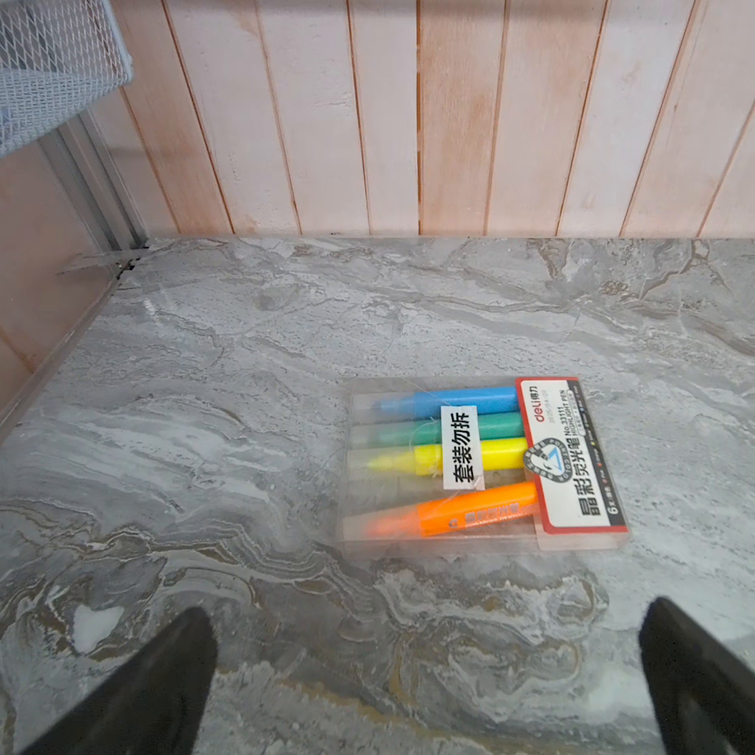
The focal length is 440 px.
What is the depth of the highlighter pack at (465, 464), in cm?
23.0
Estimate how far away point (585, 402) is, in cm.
25.0
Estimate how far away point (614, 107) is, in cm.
36.8
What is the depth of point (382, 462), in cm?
23.3
